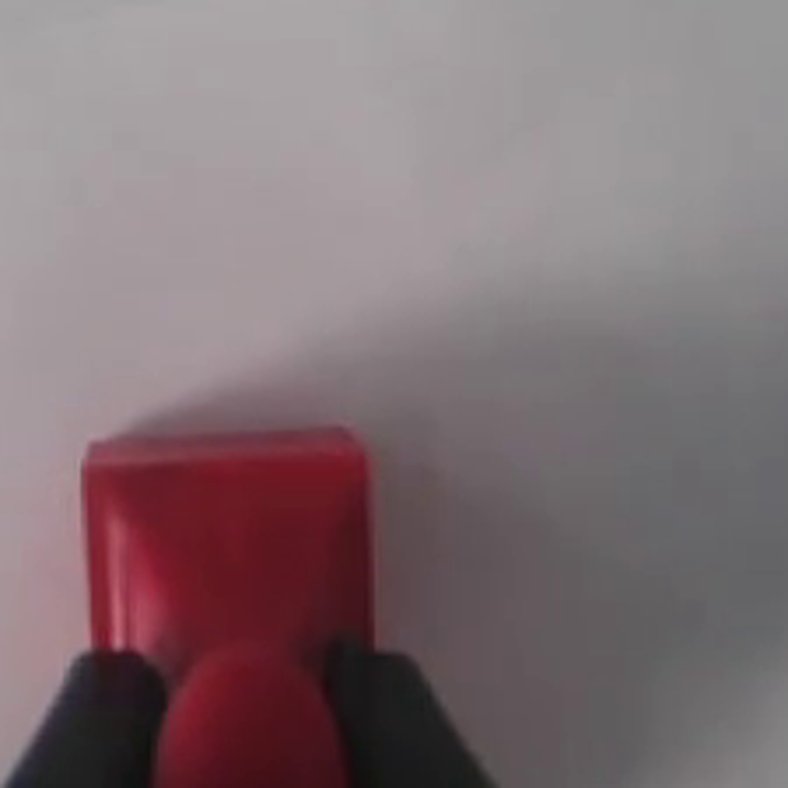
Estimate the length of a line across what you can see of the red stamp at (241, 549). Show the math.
Real span ≈ 1.9 cm
Opposite edges: (87, 556), (371, 544)
Span in pixels = √((371 − 87)² + (556 − 544)²) = 284 px
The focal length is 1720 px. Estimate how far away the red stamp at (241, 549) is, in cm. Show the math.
Depth = focal length × real span ÷ span in pixels = 1720 × 1.9 ÷ 284 = 11.5 cm
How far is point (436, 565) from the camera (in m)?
0.13
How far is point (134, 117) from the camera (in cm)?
12.8
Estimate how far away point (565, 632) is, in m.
0.13
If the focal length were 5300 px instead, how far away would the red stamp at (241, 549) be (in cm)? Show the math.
Depth = focal length × real span ÷ span in pixels = 5300 × 1.9 ÷ 284 = 35.5 cm
